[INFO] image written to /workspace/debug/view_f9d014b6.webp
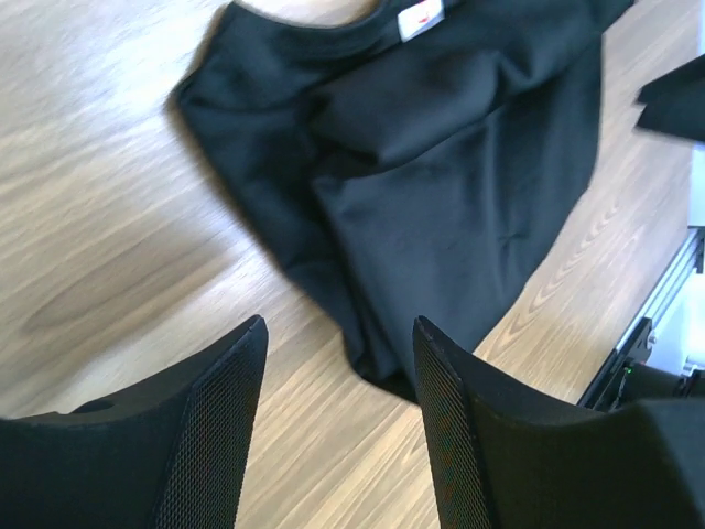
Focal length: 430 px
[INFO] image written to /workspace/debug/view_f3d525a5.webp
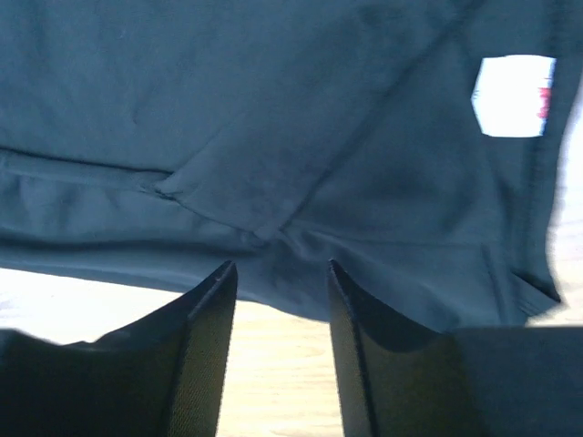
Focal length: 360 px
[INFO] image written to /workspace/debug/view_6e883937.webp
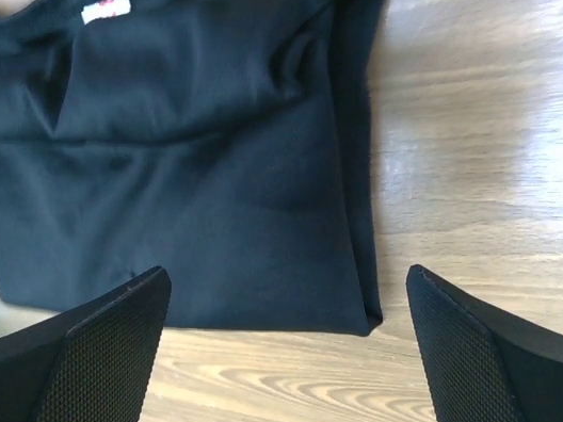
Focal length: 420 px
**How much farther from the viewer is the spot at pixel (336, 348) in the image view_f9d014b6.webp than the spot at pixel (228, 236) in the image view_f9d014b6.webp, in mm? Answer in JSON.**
{"value_mm": 52}

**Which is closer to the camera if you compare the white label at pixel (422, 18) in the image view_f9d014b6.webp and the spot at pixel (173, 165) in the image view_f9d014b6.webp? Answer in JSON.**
{"value": "spot at pixel (173, 165) in the image view_f9d014b6.webp"}

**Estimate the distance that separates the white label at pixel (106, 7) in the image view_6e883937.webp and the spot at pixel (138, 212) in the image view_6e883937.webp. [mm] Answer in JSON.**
{"value_mm": 98}

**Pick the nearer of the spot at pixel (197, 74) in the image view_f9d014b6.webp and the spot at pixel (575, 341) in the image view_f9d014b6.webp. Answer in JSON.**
{"value": "spot at pixel (197, 74) in the image view_f9d014b6.webp"}

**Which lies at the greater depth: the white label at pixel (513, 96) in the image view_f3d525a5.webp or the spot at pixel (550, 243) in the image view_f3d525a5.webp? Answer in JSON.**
{"value": "spot at pixel (550, 243) in the image view_f3d525a5.webp"}

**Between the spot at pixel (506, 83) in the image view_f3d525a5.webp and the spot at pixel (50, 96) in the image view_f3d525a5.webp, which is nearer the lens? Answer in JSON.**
{"value": "spot at pixel (506, 83) in the image view_f3d525a5.webp"}

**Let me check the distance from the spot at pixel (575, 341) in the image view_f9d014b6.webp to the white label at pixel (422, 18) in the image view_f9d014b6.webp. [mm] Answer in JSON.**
{"value_mm": 359}

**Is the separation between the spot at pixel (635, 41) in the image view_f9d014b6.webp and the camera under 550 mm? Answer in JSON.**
{"value": true}

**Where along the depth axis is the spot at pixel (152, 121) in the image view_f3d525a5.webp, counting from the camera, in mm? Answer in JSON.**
{"value_mm": 196}

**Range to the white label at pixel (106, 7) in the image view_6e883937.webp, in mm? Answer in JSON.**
{"value_mm": 200}

